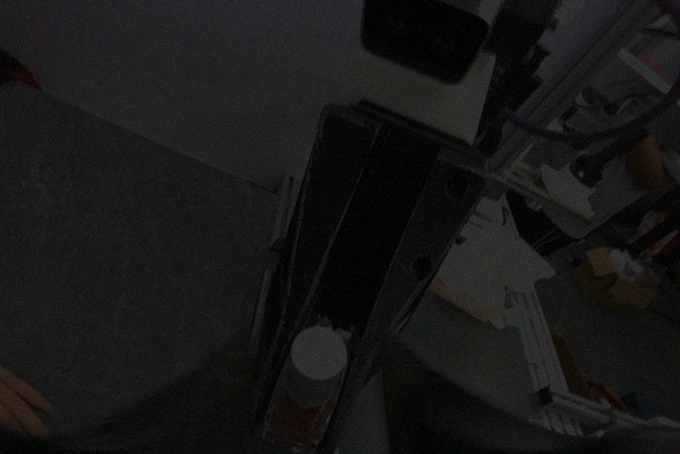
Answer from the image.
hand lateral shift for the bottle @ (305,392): Left: 3 mm
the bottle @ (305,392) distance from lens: 134 mm
